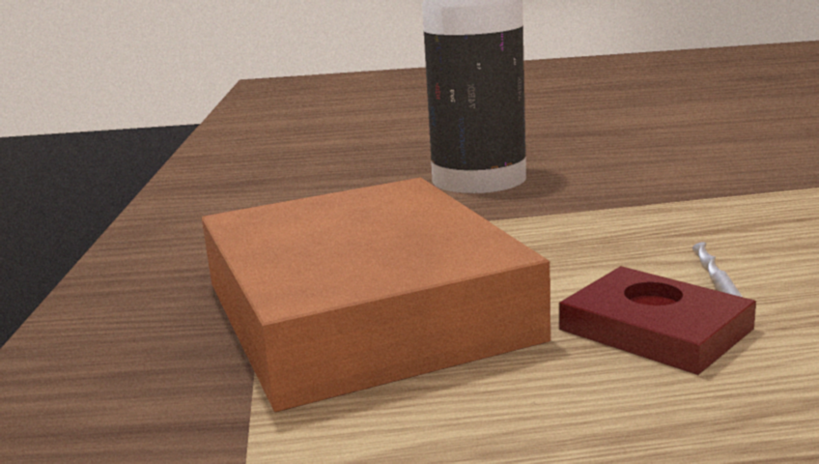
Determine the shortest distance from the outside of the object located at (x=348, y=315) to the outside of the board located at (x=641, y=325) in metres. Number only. 0.009
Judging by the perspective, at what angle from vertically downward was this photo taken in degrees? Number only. 70
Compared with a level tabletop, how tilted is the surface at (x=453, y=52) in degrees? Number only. 90
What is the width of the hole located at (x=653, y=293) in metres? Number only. 0.024
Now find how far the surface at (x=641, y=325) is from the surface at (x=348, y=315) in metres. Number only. 0.116
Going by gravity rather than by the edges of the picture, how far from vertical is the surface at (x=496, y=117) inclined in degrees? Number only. 0
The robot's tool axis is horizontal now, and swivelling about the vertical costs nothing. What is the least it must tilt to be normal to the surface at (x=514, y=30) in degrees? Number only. 1
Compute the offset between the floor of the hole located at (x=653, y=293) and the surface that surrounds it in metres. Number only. 0.007
